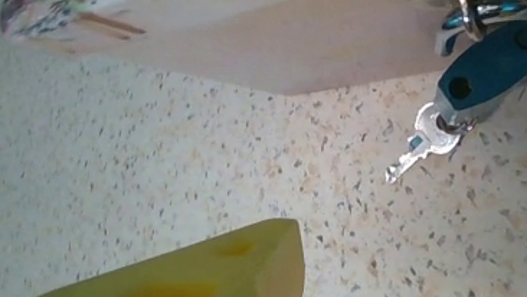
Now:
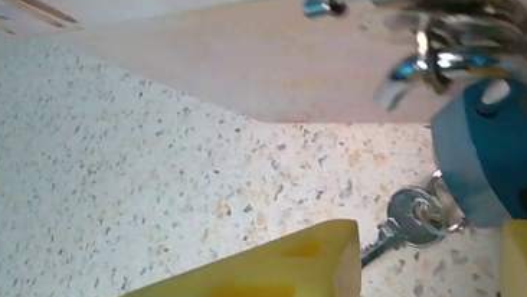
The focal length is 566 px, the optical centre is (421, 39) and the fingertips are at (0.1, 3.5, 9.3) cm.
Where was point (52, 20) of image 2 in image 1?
[120, 35]
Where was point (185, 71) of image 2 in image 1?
[227, 58]
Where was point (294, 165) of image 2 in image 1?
[333, 117]
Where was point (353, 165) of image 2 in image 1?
[389, 105]
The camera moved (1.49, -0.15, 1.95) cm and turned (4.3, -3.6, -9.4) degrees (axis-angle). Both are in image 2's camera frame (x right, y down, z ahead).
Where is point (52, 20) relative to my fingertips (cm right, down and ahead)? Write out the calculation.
Match in image 1: (120, 35)
Lens distortion: small
Without the rotation = (120, 35) rotated by (-4.3, 3.6, 9.4) degrees = (165, 32)
Parallax in x = 165 - 52 = 113 px
Pixels from centre = 165 - 421 = -256 px
Depth = (focal length * move right - pixels from centre * move ahead) / parallax = (566 * 1.49 - (-256) * 1.95) / 113 = (843.34 - (-499.2)) / 113 = 1342.54 / 113 = 11.9 cm
Right of the camera = (x - centre x) * depth / focal length = (52 - 421) * 11.9 / 566 = -7.8 cm
Down from the camera = (y - centre y) * depth / focal length = (20 - 39) * 11.9 / 566 = -0.4 cm
From the fingertips = (right, down, depth) - fingertips = (-7.8, -0.4, 11.9) - (0.1, 3.5, 9.3) = (-7.9, -3.9, 2.6) cm
Would closing now pinch that exact spot? no
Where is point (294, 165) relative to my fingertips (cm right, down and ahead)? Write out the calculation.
Match in image 1: (333, 117)
Lens distortion: small
Without the rotation = (333, 117) rotated by (-4.3, 3.6, 9.4) degrees = (353, 147)
Parallax in x = 353 - 294 = 59 px
Pixels from centre = 353 - 421 = -68 px
Depth = (focal length * move right - pixels from centre * move ahead) / parallax = (566 * 1.49 - (-68) * 1.95) / 59 = (843.34 - (-132.6)) / 59 = 975.94 / 59 = 16.5 cm
Right of the camera = (x - centre x) * depth / focal length = (294 - 421) * 16.5 / 566 = -3.7 cm
Down from the camera = (y - centre y) * depth / focal length = (165 - 39) * 16.5 / 566 = 3.7 cm
From the fingertips = (right, down, depth) - fingertips = (-3.7, 3.7, 16.5) - (0.1, 3.5, 9.3) = (-3.8, 0.2, 7.2) cm
Would closing now pinch that exact spot? no
